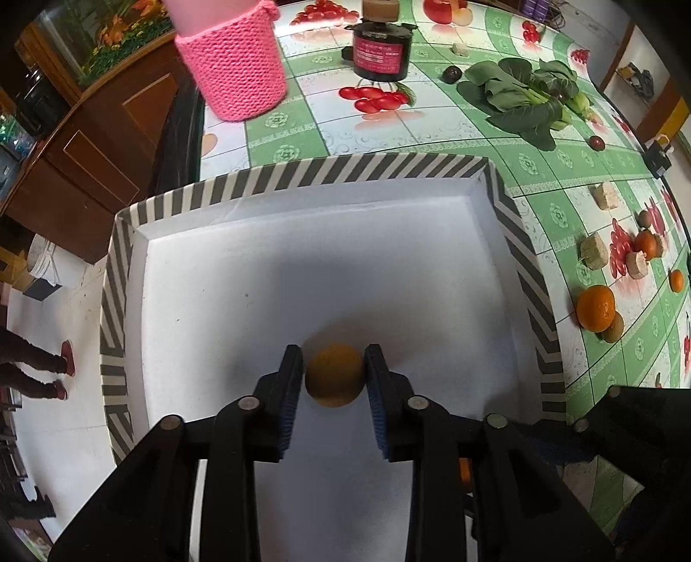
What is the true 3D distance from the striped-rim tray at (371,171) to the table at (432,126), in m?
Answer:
0.105 metres
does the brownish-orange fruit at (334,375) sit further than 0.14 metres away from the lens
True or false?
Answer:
false
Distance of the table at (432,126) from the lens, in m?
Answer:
0.179 metres
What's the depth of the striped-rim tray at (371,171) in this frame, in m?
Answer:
0.129 metres
